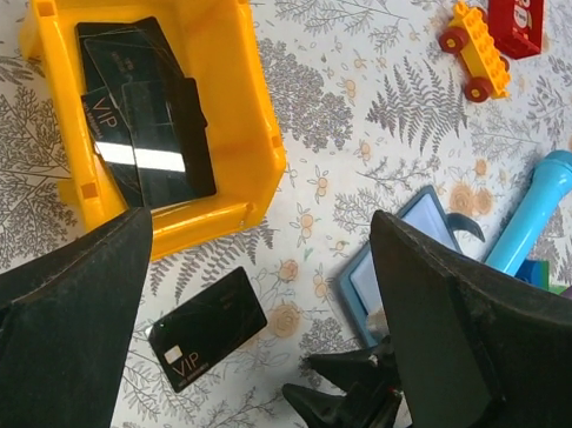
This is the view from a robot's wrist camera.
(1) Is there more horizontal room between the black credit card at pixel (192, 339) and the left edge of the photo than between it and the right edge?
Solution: No
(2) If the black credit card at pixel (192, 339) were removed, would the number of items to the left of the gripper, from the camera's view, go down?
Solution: Yes
